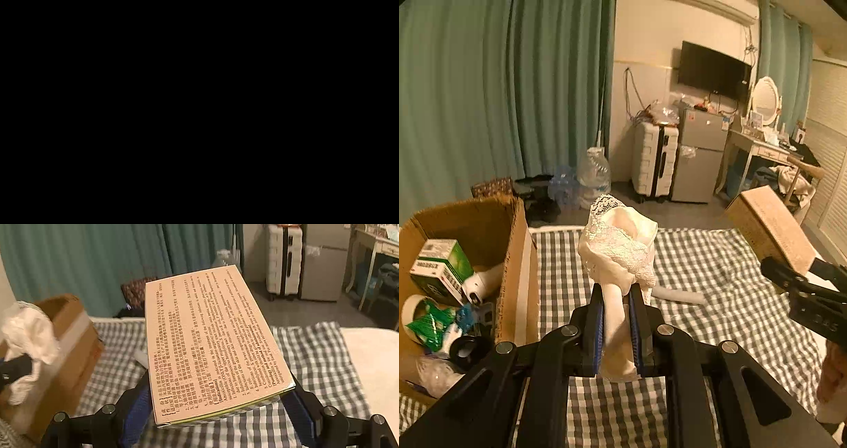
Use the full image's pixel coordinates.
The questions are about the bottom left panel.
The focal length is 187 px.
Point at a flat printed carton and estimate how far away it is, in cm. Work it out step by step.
Position in the image: (208, 343)
Edges: (148, 357), (269, 330)
Size in pixels = sqrt((269 - 148)^2 + (357 - 330)^2) = 124 px
Actual size: about 6.7 cm
Distance = focal length * actual size / size in pixels = 187 * 6.7 / 124 = 10.1 cm
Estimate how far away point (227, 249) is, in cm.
180.0
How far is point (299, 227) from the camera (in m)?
1.175
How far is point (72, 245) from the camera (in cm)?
80.6
